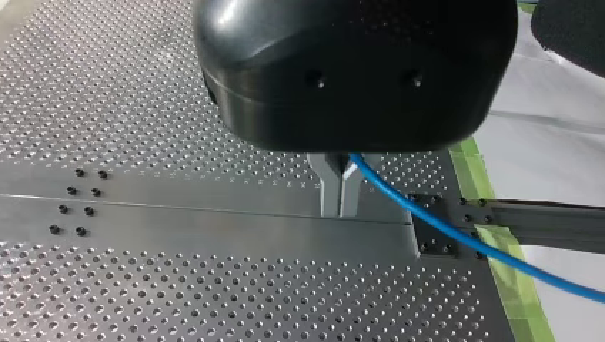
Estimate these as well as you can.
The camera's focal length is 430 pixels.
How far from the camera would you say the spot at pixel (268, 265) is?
20.5 inches
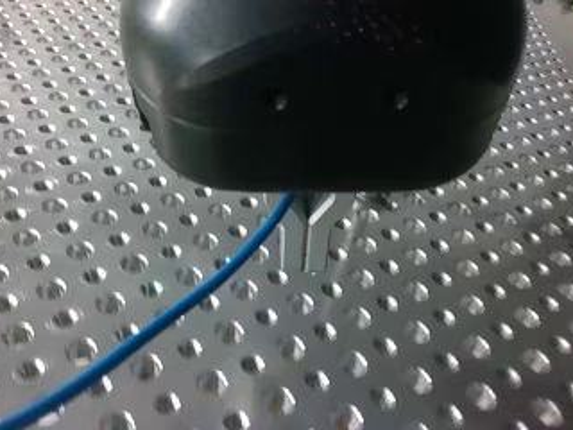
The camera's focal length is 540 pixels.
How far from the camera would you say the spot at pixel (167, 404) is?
5.9 inches
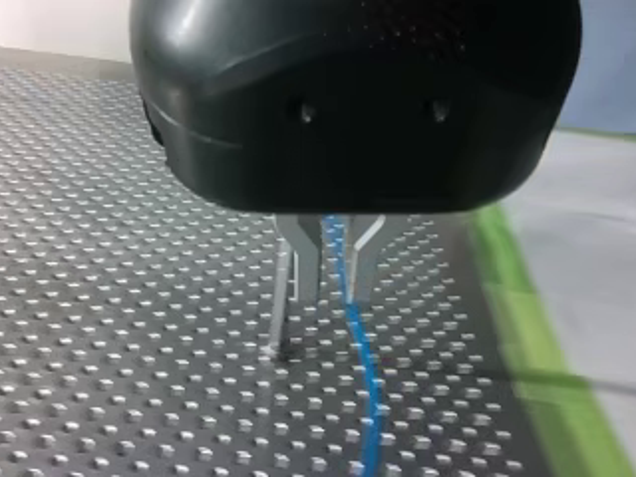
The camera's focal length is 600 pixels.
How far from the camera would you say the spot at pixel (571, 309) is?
18.5 inches
